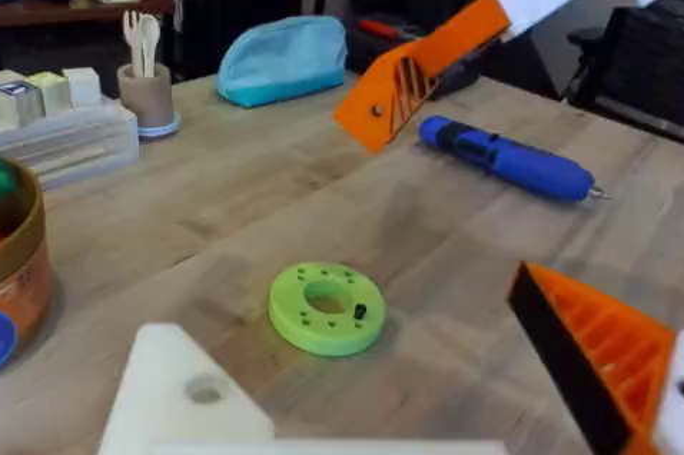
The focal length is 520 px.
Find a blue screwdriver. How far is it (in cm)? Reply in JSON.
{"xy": [540, 170], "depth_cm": 57.6}
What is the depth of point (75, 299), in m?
0.393
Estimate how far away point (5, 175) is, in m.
0.331
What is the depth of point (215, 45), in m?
2.264
